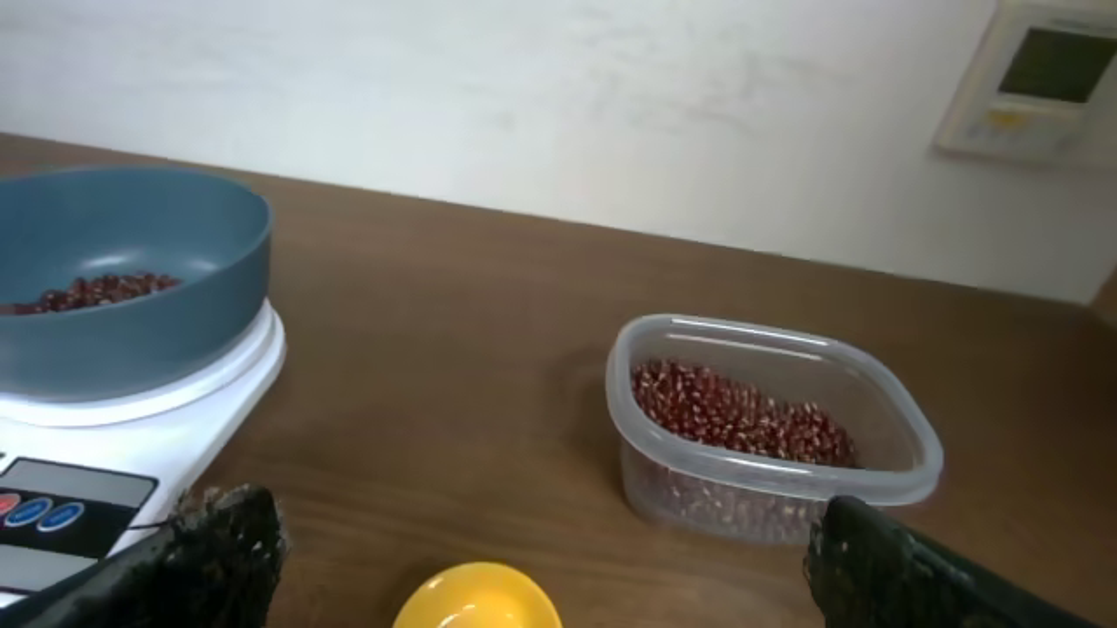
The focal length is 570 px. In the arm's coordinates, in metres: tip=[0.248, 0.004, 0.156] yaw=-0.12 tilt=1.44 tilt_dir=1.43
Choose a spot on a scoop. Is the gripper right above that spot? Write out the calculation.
Scoop: at (475, 599)
Where the gripper would land: below the image
Error right in the image ≈ -0.015 m
Error up in the image ≈ 0.067 m
Image right, in the arm's axes = (cos(yaw), sin(yaw)) = (cos(-0.12), sin(-0.12)) = (0.993, -0.120)
Image up, in the arm's axes = (-sin(yaw), cos(yaw)) = (0.120, 0.993)
Move = error right · image right + error up · image up = -0.015 · (0.993, -0.120) + 0.067 · (0.120, 0.993) = (-0.007, 0.068) m
Goal = tip + move = (0.248, 0.004) + (-0.007, 0.068) = (0.241, 0.072) m
Distance to move = √((-0.007)² + 0.068²) = 0.068 m
Lined up (within 0.02 m)? 0.068 ≥ 0.02, so no
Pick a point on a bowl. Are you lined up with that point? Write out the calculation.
Bowl: at (121, 227)
Where the gripper would land: below the image
Error right in the image ≈ -0.264 m
Error up in the image ≈ 0.265 m
Image right, in the arm's axes = (cos(yaw), sin(yaw)) = (cos(-0.12), sin(-0.12)) = (0.993, -0.120)
Image up, in the arm's axes = (-sin(yaw), cos(yaw)) = (0.120, 0.993)
Move = error right · image right + error up · image up = -0.264 · (0.993, -0.120) + 0.265 · (0.120, 0.993) = (-0.230, 0.295) m
Goal = tip + move = (0.248, 0.004) + (-0.230, 0.295) = (0.018, 0.299) m
Distance to move = √((-0.230)² + 0.295²) = 0.374 m
Lined up (within 0.02 m)? 0.374 ≥ 0.02, so no
